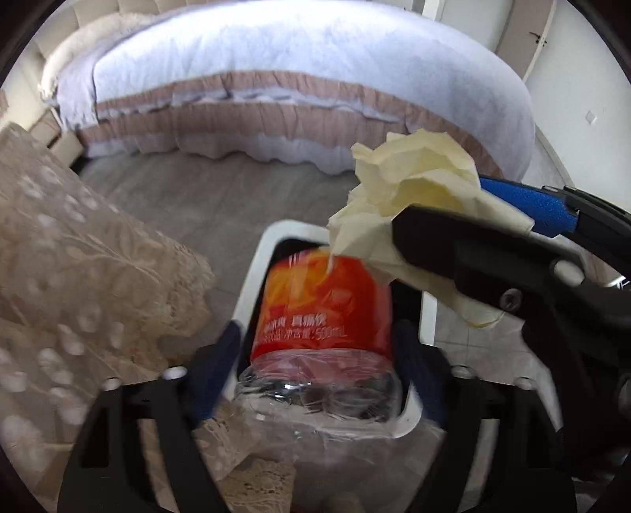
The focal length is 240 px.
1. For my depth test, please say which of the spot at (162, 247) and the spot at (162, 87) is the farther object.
the spot at (162, 87)
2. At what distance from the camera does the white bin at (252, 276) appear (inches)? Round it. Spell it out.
ten inches
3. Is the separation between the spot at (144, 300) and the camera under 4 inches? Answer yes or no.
no
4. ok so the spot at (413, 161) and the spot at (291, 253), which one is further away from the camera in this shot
the spot at (291, 253)
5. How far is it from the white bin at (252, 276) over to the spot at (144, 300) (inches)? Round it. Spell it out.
four inches
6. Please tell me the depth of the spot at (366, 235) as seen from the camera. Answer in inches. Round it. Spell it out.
three inches
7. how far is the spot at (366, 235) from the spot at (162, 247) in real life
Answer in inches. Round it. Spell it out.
nine inches
